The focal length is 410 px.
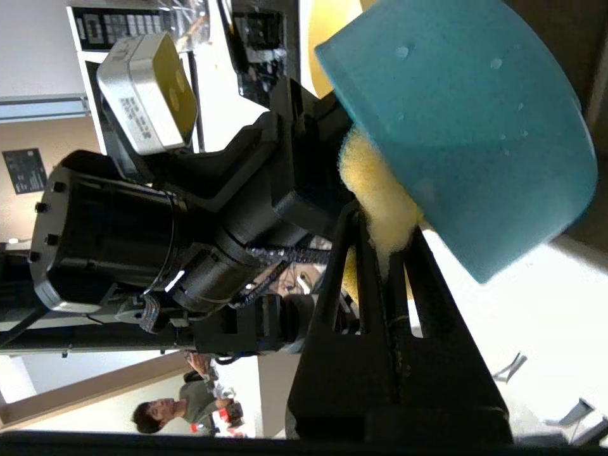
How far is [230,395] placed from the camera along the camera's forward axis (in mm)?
1881

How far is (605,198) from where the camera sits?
0.342 metres

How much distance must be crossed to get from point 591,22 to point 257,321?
49.9 cm

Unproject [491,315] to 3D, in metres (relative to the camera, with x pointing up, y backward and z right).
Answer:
(-0.079, -0.355, 0.169)

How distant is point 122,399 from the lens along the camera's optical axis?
13.492 ft

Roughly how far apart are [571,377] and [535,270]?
0.084 metres

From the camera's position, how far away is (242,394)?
176.0 cm

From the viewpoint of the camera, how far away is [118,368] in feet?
14.828

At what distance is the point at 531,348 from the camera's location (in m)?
0.319

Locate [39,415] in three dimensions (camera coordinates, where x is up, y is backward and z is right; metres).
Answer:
(-1.706, -3.874, -2.389)

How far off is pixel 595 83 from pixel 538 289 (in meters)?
0.264

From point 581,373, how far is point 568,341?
0.079 feet

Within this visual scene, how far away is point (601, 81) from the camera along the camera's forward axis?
1.340ft

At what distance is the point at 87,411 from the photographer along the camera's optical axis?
13.146ft

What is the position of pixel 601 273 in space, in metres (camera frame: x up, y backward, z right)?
(-0.030, -0.257, 0.199)

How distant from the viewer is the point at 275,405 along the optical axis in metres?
1.693
